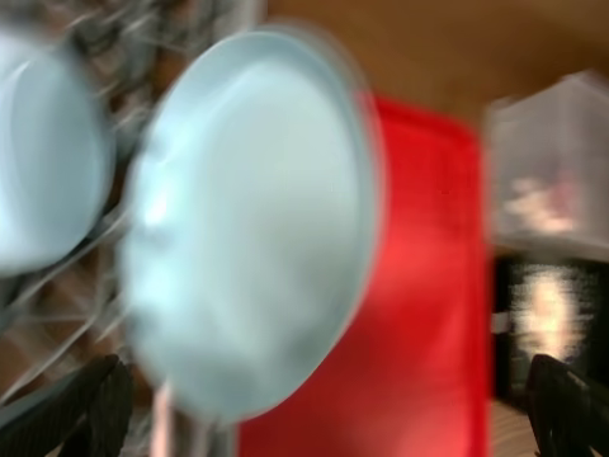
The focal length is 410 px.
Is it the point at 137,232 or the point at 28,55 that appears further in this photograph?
the point at 137,232

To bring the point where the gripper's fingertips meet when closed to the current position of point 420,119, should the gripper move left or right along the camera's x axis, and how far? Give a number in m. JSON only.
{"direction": "right", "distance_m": 0.120}

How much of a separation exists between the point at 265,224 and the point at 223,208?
39mm

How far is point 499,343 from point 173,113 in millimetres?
411

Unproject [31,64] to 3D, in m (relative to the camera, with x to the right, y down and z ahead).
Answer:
(-0.111, -0.067, 0.173)

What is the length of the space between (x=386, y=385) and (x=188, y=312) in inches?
9.21

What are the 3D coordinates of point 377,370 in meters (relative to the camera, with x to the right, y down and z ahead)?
(0.070, 0.135, 0.389)

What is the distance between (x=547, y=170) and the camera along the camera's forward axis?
444 millimetres

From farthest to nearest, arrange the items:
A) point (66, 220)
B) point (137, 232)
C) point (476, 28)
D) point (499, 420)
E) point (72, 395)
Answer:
point (476, 28)
point (499, 420)
point (137, 232)
point (66, 220)
point (72, 395)

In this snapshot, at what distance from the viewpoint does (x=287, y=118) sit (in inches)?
8.10

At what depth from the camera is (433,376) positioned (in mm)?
422

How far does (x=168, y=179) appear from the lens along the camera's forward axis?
0.27 meters

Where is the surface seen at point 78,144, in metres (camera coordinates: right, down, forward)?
(-0.111, -0.042, 0.209)

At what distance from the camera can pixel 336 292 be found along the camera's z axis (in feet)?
0.56

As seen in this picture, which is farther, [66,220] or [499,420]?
[499,420]

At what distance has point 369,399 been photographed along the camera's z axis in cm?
38.2

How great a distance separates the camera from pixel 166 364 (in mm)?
220

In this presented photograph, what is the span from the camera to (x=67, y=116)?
0.20m

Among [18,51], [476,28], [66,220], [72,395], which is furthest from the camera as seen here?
[476,28]

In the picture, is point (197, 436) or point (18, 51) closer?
point (18, 51)

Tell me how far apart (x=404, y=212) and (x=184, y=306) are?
255mm

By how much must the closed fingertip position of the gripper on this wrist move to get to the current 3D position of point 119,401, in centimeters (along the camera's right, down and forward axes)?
(-4.6, 0.5, -0.1)

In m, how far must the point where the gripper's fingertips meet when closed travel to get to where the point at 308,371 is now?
0.08

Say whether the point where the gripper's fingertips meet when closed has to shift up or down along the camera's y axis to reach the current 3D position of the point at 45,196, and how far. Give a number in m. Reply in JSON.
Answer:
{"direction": "up", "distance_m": 0.048}

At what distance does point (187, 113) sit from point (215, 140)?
0.077 feet

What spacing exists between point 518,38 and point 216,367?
1.921 feet

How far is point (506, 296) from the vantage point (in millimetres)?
464
